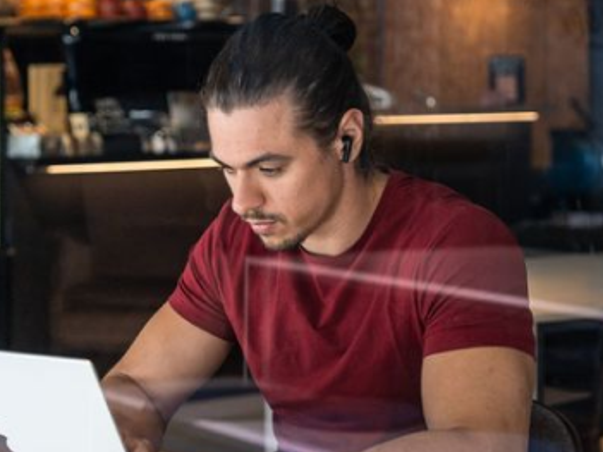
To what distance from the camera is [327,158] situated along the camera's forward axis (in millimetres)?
2578

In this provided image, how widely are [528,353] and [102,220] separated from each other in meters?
3.38

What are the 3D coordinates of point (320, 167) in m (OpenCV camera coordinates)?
(0.03, -0.08, 2.56)

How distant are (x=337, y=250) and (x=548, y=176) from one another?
13.4ft

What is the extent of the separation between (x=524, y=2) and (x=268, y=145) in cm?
508

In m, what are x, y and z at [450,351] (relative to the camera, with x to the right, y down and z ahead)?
(0.19, 0.16, 2.37)

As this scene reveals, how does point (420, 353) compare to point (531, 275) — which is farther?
point (531, 275)

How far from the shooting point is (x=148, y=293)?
17.9 ft

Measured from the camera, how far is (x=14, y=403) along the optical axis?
2018mm

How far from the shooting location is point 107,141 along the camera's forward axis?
5980mm

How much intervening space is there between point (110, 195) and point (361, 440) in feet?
10.8

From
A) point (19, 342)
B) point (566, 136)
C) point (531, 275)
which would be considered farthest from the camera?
point (566, 136)

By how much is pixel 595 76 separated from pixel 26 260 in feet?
7.85

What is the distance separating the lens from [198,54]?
6.43 m

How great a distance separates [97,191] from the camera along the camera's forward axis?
18.8 feet

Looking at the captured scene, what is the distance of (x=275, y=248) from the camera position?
8.39 ft

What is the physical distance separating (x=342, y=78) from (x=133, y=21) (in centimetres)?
397

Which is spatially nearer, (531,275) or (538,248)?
(531,275)

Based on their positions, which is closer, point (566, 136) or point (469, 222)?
point (469, 222)

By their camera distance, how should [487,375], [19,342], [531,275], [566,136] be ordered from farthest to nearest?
1. [566,136]
2. [19,342]
3. [531,275]
4. [487,375]

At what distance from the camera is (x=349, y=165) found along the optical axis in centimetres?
259

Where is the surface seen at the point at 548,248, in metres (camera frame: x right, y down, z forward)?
(0.84, 0.08, 6.32)

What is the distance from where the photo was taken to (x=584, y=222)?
258 inches
